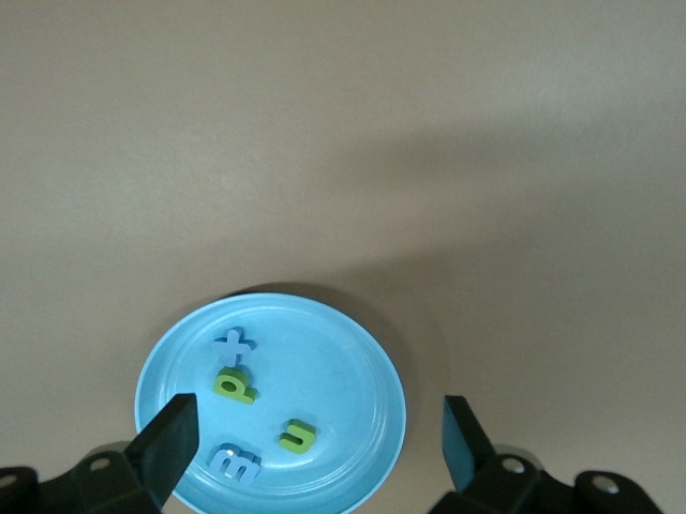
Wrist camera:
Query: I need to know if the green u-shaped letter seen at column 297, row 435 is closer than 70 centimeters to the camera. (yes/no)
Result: Yes
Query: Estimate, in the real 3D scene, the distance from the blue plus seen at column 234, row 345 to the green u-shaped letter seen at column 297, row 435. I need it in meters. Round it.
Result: 0.09 meters
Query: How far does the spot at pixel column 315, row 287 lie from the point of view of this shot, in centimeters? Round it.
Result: 31 centimeters
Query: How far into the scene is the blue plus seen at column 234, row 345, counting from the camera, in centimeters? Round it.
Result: 31 centimeters
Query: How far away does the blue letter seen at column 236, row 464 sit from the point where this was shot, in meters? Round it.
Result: 0.33 meters
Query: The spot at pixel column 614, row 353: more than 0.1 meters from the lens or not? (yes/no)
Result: Yes
